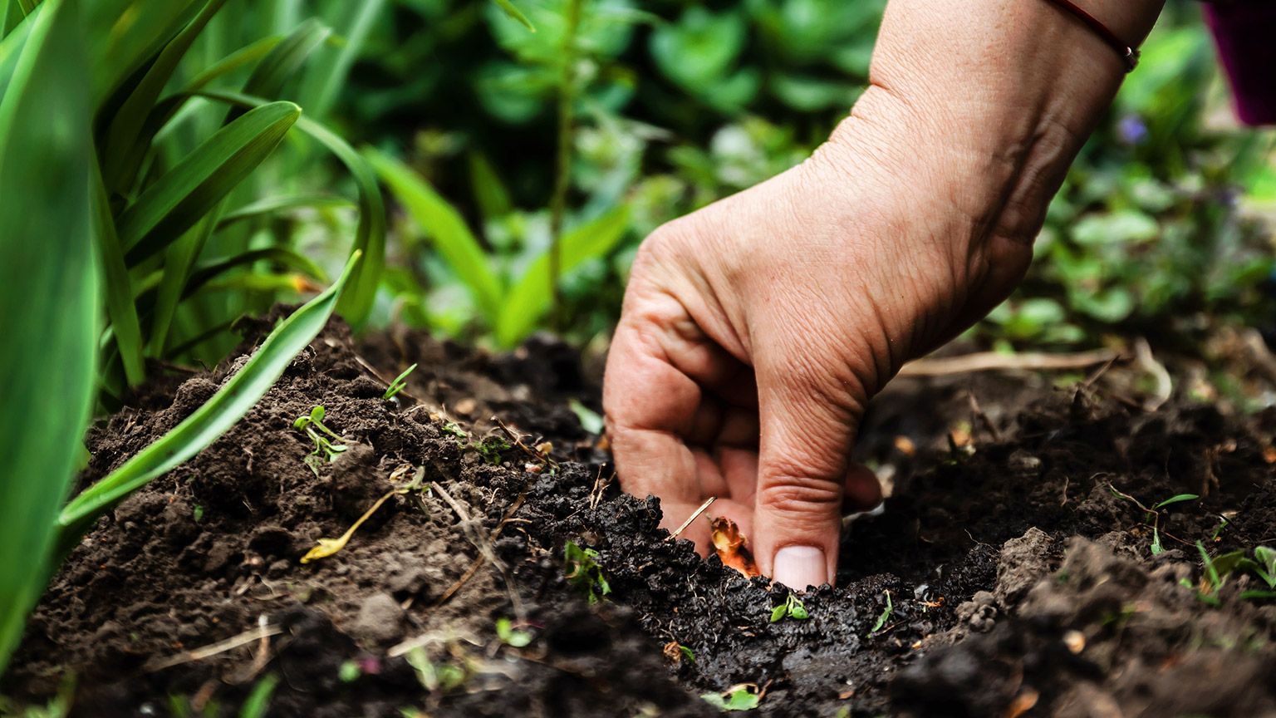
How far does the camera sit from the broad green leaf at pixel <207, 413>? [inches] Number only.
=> 8.1
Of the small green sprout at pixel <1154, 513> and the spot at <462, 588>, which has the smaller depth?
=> spot at <462, 588>
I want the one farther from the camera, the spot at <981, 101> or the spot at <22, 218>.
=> spot at <981, 101>
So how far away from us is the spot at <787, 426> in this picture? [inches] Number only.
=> 11.3
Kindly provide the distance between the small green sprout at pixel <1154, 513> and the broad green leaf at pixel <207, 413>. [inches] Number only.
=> 9.6
